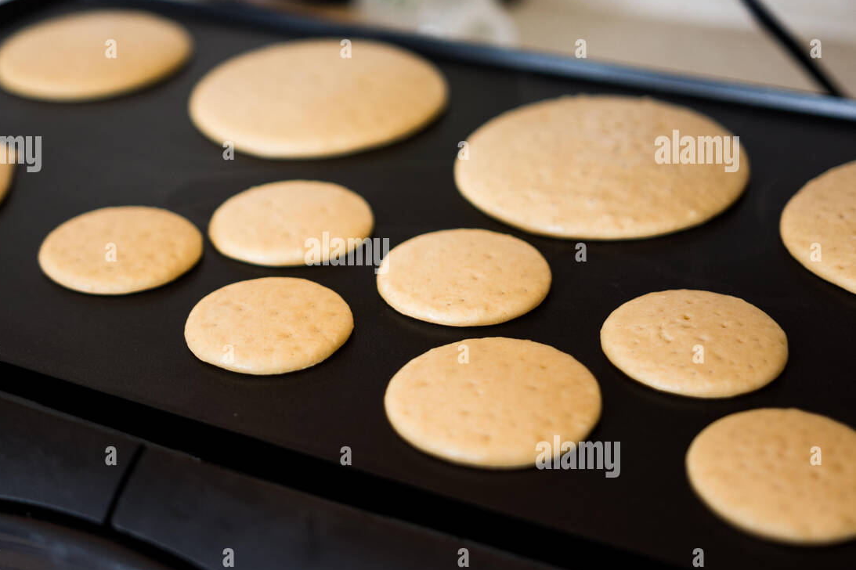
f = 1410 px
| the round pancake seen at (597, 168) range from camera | 55.4 cm |
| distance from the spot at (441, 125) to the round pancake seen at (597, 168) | 8.0 cm |
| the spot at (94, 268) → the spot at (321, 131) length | 12.1 cm |
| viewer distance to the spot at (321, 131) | 58.5 cm |
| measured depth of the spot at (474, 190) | 55.1 cm |
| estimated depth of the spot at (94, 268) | 51.8 cm |
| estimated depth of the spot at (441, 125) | 60.3 cm |
